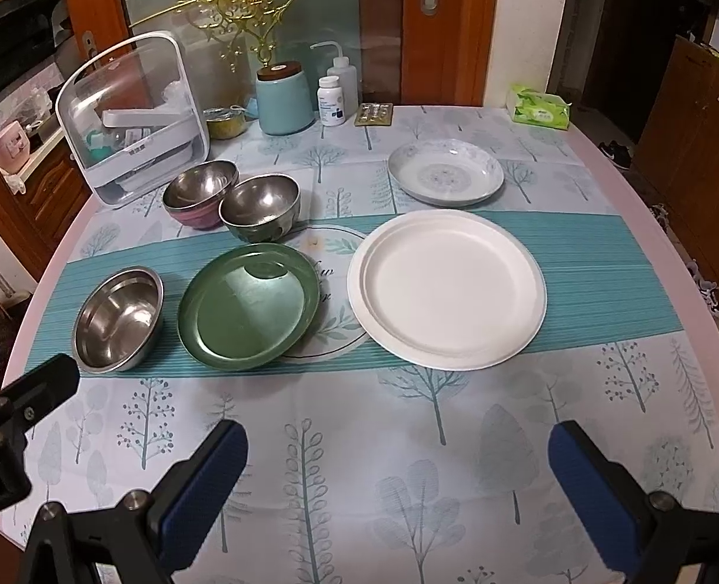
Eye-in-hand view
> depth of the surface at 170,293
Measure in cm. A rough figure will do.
The camera is 43 centimetres from the surface at 170,293.
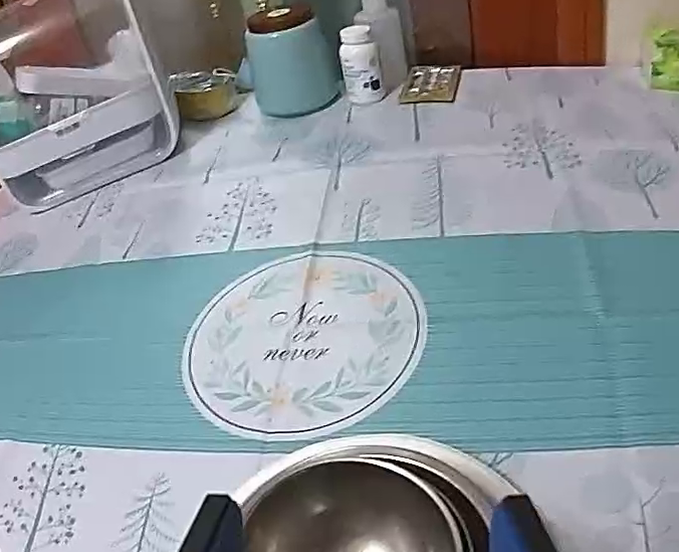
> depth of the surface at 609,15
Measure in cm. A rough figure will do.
The camera is 74 centimetres from the surface at 609,15.
